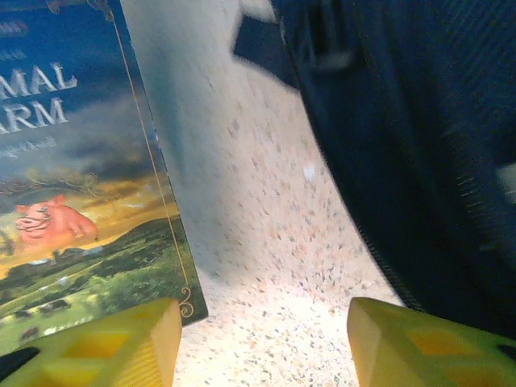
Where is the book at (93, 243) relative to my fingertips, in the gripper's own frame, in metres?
The TCP reaches the book at (93, 243) after a tool-frame translation of 0.092 metres to the left, 0.027 metres down and 0.074 metres forward.
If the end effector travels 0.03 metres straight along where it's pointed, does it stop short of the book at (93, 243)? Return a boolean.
true
